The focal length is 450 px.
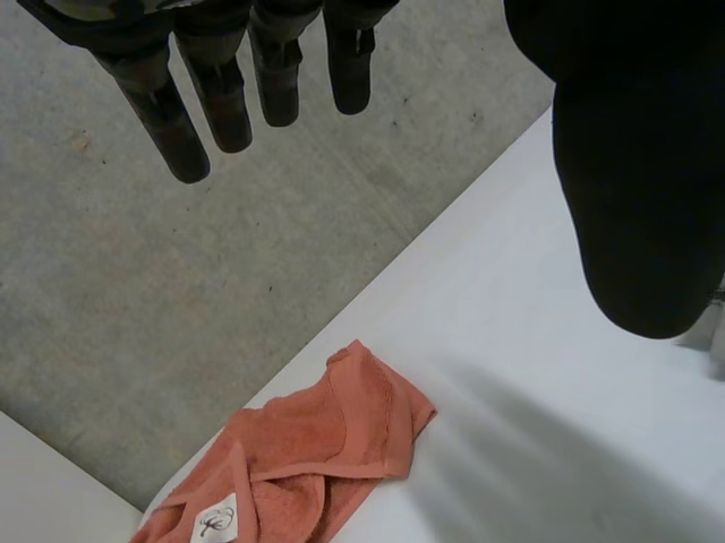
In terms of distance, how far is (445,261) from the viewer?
0.53 meters

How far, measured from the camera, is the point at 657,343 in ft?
0.76

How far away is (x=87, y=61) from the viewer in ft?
1.85

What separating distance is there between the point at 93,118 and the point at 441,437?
0.58 meters

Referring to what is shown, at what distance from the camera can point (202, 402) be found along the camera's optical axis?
65.3 cm

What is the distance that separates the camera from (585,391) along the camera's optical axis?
0.792ft

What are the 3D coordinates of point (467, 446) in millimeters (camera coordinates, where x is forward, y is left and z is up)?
(272, -63, -105)

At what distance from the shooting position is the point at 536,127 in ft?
2.31

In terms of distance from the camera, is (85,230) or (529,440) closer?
(529,440)

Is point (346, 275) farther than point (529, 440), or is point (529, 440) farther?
point (346, 275)

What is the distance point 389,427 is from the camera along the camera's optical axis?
308mm

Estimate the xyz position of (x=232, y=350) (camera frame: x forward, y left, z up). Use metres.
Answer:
(0.655, 0.193, -0.110)

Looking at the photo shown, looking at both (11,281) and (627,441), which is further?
(11,281)

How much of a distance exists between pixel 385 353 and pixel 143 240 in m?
0.38

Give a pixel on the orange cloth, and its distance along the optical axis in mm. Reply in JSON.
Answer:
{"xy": [312, 447], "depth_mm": 366}

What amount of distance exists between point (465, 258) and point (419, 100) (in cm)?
31.7

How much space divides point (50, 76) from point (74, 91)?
30 millimetres

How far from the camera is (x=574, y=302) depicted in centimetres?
30.4
